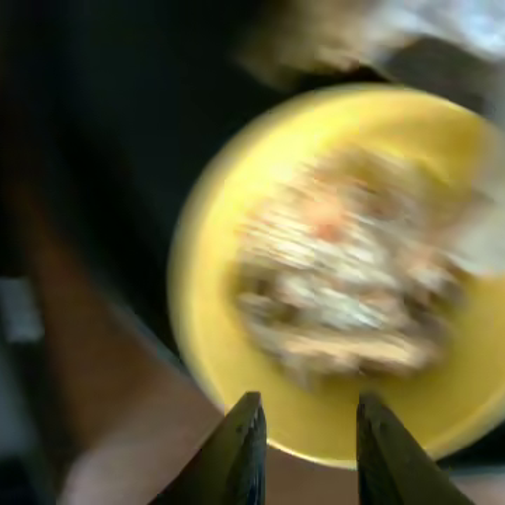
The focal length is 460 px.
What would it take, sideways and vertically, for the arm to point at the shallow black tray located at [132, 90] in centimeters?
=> You'd go 6.6cm left and 5.2cm up.
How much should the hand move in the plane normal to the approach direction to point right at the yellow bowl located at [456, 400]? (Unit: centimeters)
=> You'd move 5.0cm right and 4.4cm down.
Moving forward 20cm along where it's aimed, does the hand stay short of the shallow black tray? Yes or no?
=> no
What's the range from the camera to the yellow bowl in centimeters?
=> It's about 15.9cm away.
